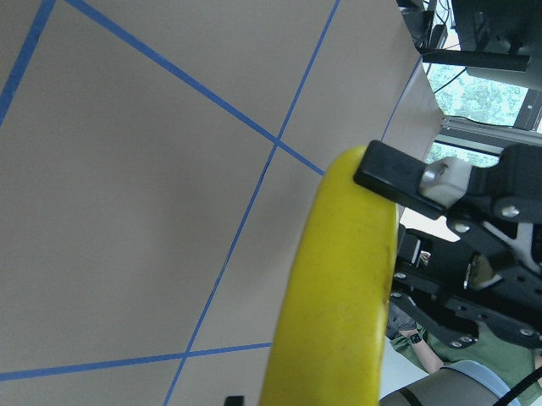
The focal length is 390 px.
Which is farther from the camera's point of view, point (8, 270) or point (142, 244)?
point (142, 244)

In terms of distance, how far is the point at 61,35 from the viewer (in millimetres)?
371

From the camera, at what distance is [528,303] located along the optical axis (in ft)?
0.654

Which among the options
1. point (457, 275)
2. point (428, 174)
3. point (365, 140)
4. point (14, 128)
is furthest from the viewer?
point (365, 140)

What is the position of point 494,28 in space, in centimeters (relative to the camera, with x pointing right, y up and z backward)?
(57.5, 45.5, -100.8)

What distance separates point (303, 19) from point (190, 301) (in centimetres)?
48.9

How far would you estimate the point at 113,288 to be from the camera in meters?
0.513

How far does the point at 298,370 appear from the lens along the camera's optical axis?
172 mm

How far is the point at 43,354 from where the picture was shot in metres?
0.466

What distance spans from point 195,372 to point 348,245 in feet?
2.032

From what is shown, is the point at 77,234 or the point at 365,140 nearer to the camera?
the point at 77,234

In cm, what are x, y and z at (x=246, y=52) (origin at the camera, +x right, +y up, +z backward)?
(-3.4, 21.6, -55.8)

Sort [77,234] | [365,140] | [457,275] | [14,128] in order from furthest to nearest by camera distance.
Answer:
[365,140] > [77,234] > [14,128] > [457,275]

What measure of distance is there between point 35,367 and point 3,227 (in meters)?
0.187

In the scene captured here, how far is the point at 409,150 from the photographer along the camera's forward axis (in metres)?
1.168

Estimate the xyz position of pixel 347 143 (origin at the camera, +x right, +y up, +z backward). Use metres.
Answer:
(0.169, 0.136, -0.867)

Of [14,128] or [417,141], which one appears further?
[417,141]

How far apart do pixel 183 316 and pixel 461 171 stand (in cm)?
55.2

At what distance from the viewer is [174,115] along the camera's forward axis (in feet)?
1.633

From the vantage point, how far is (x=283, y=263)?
826 mm

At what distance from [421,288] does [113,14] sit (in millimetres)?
388

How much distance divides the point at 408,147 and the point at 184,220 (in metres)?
0.813

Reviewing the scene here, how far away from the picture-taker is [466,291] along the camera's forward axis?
0.708ft
